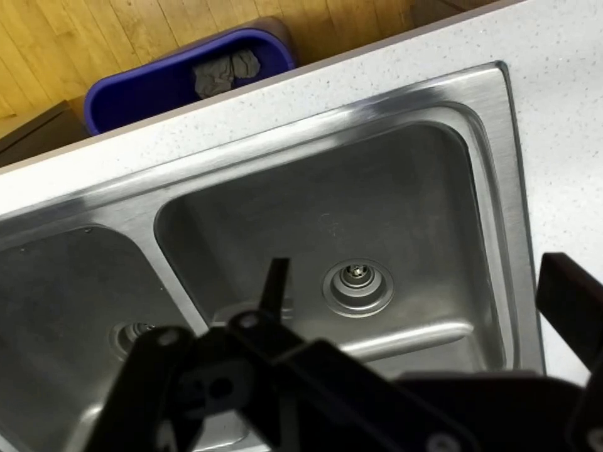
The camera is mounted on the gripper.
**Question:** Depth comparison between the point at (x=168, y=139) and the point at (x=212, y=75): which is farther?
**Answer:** point at (x=212, y=75)

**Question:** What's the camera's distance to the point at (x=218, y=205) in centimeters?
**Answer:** 64.4

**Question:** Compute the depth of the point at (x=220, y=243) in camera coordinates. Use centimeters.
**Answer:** 66.6

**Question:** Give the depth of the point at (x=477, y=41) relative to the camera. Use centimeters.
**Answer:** 40.5

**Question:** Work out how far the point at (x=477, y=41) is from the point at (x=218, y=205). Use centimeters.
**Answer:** 38.8

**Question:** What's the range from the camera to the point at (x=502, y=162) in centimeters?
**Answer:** 46.0

